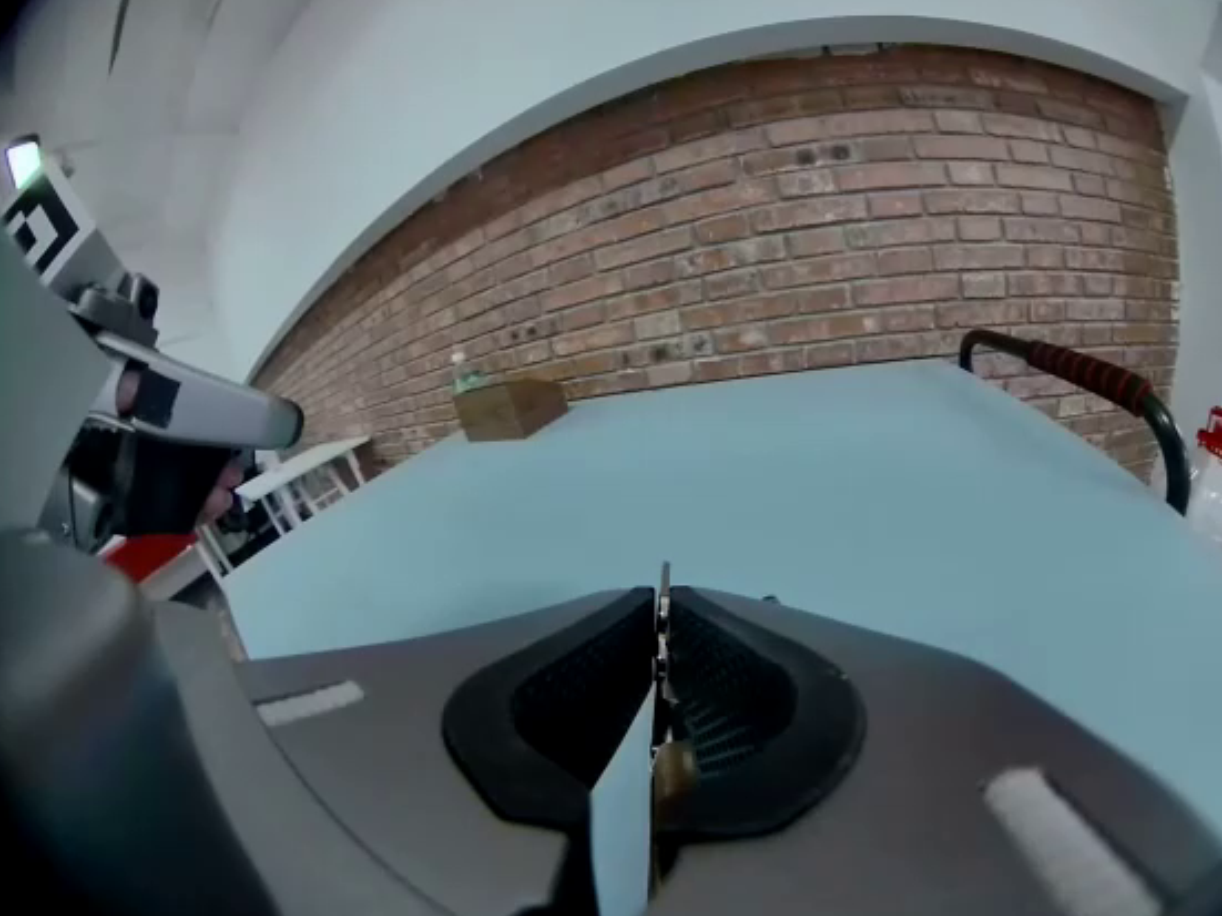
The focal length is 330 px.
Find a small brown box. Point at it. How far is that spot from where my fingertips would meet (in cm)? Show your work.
Where the fingertips would meet: pixel (638, 580), depth ≈ 10.7 cm
Small brown box: pixel (506, 411), depth ≈ 61.9 cm
Ahead = object depth - fingertip depth = 61.9 - 10.7 = 51.2 cm
Right of the fingertips ≈ -29.2 cm
Down from the fingertips ≈ -7.8 cm
Straight-line distance = √(ahead² + right² + down²) = √(51.2² + (-29.2)² + (-7.8)²) = 59.5 cm
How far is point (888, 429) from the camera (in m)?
0.368
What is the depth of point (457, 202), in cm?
74.7
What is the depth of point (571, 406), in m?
0.796
